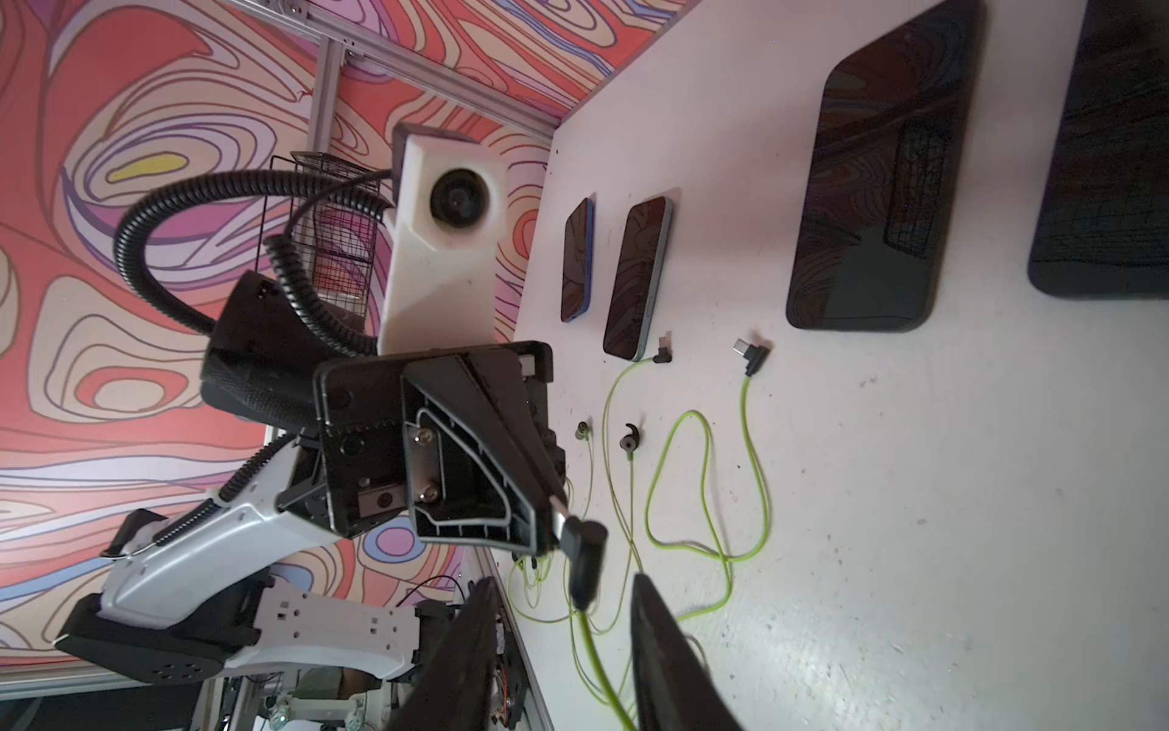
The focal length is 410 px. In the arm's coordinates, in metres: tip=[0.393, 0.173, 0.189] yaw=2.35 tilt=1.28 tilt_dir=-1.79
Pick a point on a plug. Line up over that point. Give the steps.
Plug: pixel (582, 551)
Where the gripper would land: (946, 597)
Offset right in the picture ≈ -0.003 m
Offset up in the picture ≈ 0.010 m
Picture right, in the arm's axes = (cos(yaw), sin(yaw)) = (cos(2.35), sin(2.35)) = (-0.703, 0.711)
Picture up, in the arm's axes = (-sin(yaw), cos(yaw)) = (-0.711, -0.703)
Move = offset right * picture right + offset up * picture up = -0.003 * (-0.703, 0.711) + 0.010 * (-0.711, -0.703) = (-0.005, -0.009) m
New position = tip + move = (0.393, 0.173) + (-0.005, -0.009) = (0.388, 0.164) m
Distance to move = sqrt((-0.005)^2 + (-0.009)^2) = 0.010 m
Lined up already (within 0.02 m)? 0.010 < 0.02, so yes
